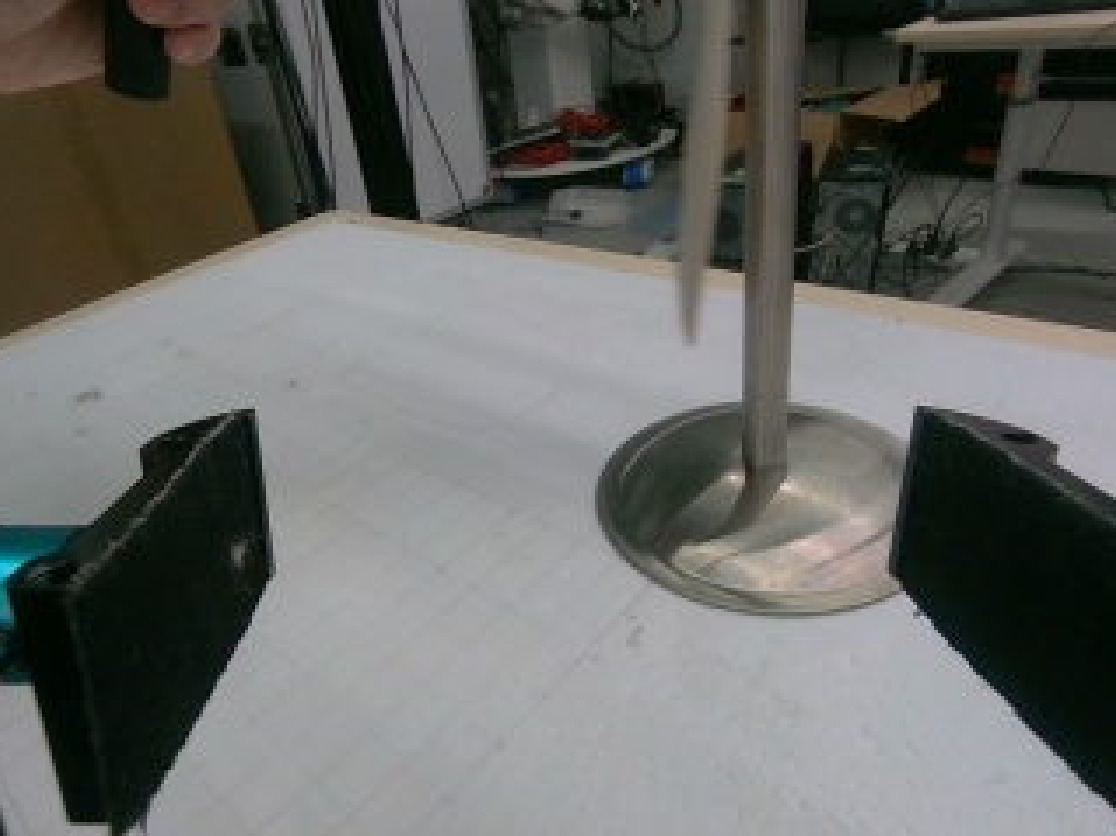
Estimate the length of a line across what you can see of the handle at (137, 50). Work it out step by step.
Actual size ~ 1.9 cm
Edges: (106, 50), (162, 50)
Apparent size = 162 - 106 = 56 px
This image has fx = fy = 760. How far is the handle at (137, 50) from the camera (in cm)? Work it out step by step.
Distance from the camera = focal length * actual size / apparent size = 760 * 1.9 / 56 = 25.8 cm
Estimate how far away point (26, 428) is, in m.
0.510
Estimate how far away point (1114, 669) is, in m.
0.064
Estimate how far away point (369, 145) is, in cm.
152.8
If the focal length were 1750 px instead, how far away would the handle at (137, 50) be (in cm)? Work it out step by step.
Distance from the camera = focal length * actual size / apparent size = 1750 * 1.9 / 56 = 59.4 cm
